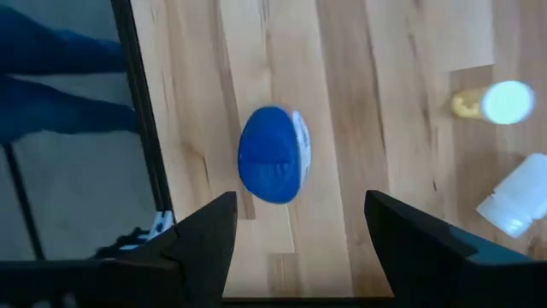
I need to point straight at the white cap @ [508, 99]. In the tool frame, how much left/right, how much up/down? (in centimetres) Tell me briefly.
Go 12.8cm to the right and 2.8cm up.
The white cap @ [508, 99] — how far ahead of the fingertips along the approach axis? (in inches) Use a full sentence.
The gripper's remaining advance to be level with the white cap @ [508, 99] is 2.8in.
